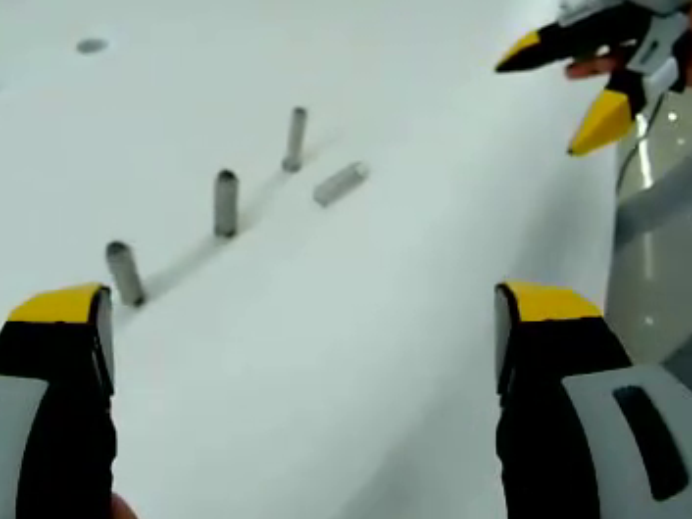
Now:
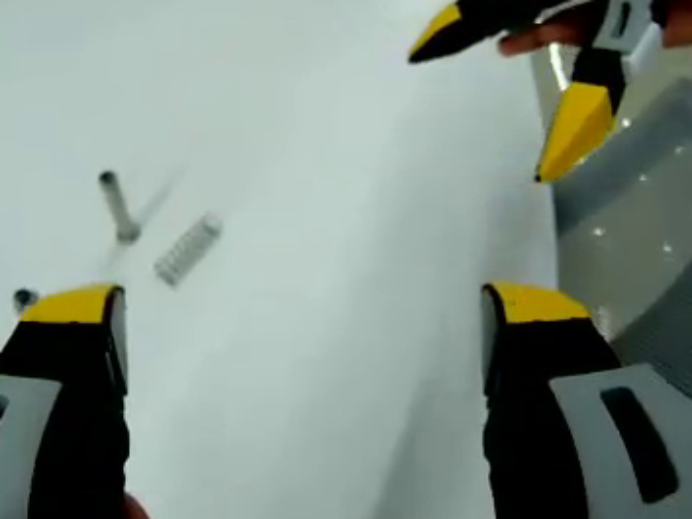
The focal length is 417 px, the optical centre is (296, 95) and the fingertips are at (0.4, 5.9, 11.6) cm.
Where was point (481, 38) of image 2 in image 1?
[552, 60]
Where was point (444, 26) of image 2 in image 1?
[525, 47]
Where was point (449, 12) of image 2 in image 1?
[531, 37]
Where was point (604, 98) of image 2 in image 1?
[624, 104]
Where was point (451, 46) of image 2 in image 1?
[529, 63]
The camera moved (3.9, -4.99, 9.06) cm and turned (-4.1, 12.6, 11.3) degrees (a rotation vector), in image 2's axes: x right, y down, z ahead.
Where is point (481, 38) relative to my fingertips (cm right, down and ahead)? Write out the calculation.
Match in image 1: (552, 60)
Lens distortion: too large to triangulate
Estimated depth ≈ 24.8 cm
Right of the camera ≈ 11.9 cm
Down from the camera ≈ -3.7 cm
From the fingertips = (right, down, depth) − fingertips = (11.9, -3.7, 24.8) − (0.4, 5.9, 11.6) = (11.5, -9.6, 13.2) cm
Between the fingers? no
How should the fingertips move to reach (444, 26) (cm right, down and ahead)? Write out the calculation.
Match in image 1: (525, 47)
Lens distortion: too large to triangulate
Estimated depth ≈ 25.1 cm
Right of the camera ≈ 9.4 cm
Down from the camera ≈ -4.4 cm
From the fingertips = (right, down, depth) − fingertips = (9.4, -4.4, 25.1) − (0.4, 5.9, 11.6) = (9.0, -10.3, 13.5) cm
Between the fingers? no
